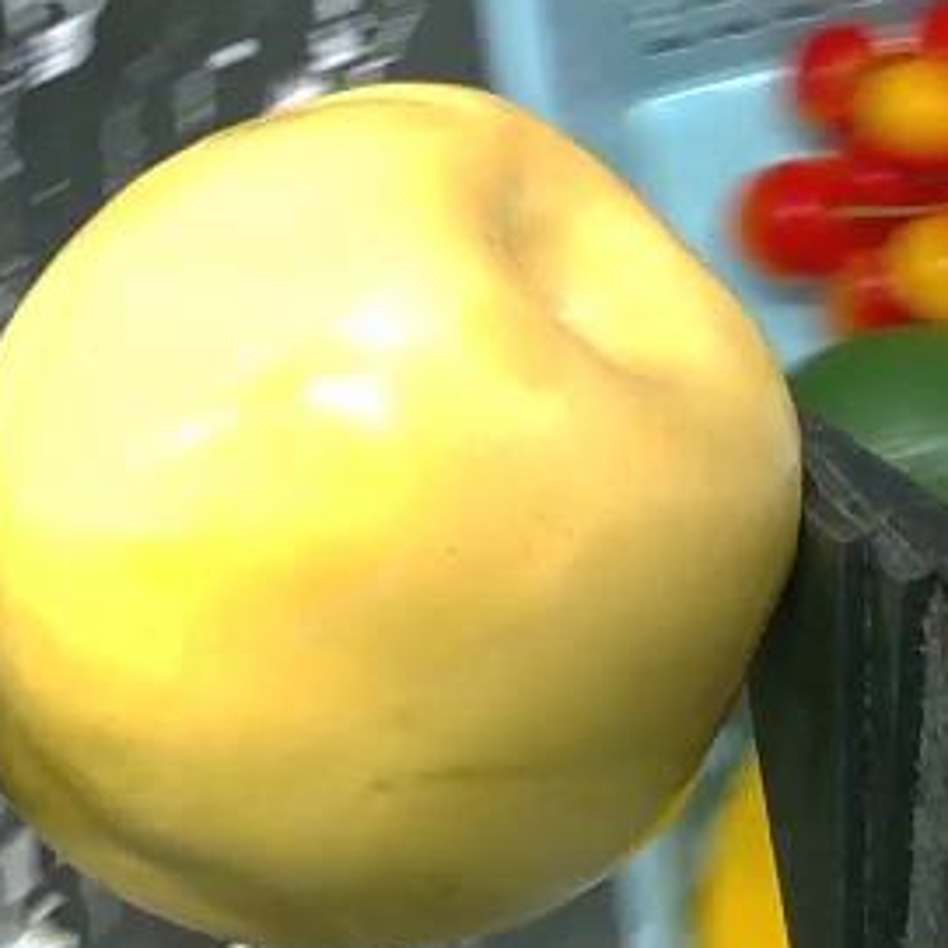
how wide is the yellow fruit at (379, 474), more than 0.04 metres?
yes

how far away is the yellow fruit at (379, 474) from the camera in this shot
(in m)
around 0.094 metres

